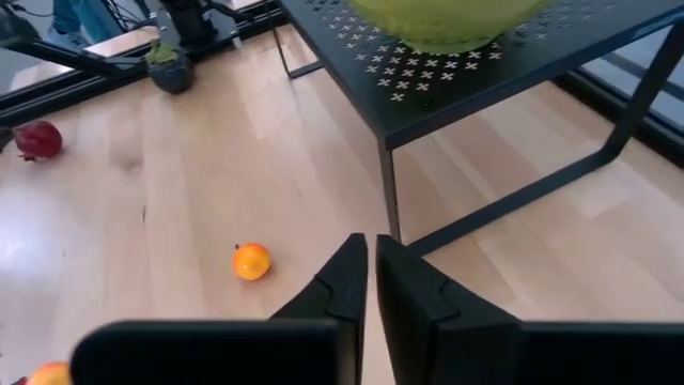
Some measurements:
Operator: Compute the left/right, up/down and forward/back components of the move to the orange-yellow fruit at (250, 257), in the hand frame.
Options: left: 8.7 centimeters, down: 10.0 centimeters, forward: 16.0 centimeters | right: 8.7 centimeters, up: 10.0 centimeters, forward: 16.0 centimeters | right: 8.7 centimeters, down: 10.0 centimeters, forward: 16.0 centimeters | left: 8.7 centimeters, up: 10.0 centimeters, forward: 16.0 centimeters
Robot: left: 8.7 centimeters, down: 10.0 centimeters, forward: 16.0 centimeters
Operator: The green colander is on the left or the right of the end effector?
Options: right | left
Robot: right
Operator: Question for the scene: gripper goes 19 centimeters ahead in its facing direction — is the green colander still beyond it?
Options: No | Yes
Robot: No
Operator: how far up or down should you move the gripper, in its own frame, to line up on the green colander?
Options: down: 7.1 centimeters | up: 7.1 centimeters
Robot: up: 7.1 centimeters
